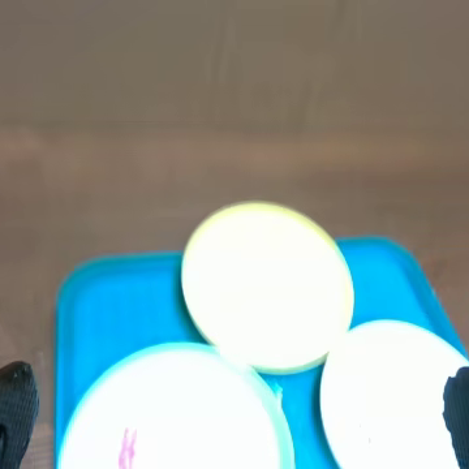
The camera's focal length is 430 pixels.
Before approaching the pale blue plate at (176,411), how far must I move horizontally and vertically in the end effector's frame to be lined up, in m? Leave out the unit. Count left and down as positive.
[0.058, 0.231]
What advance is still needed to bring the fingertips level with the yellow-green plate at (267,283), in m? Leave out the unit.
0.327
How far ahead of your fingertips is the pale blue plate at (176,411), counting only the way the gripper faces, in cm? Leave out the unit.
19.6
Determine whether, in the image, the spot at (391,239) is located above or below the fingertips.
above
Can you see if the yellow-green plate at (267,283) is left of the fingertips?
nope
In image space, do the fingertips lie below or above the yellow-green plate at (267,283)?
below
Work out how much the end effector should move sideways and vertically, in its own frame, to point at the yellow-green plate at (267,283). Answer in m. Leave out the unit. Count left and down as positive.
[-0.028, 0.181]
